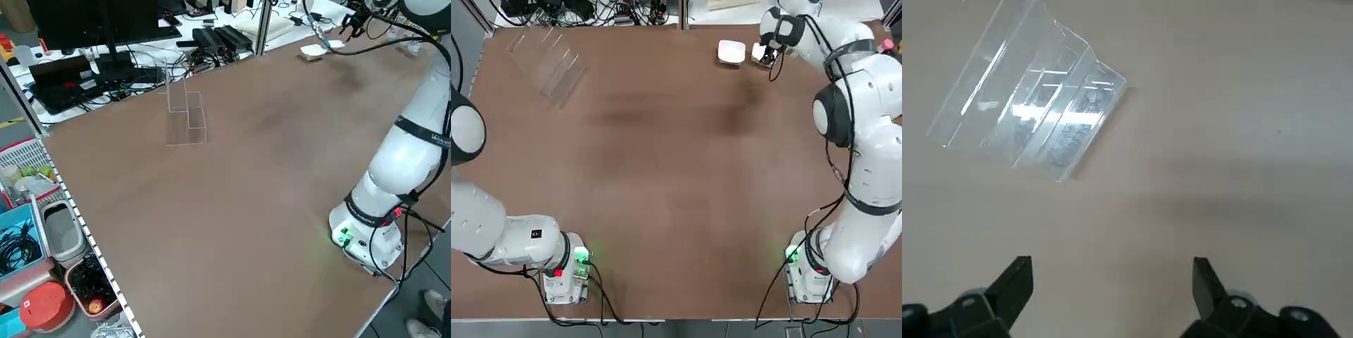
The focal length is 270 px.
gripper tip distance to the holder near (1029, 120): 0.38 m.
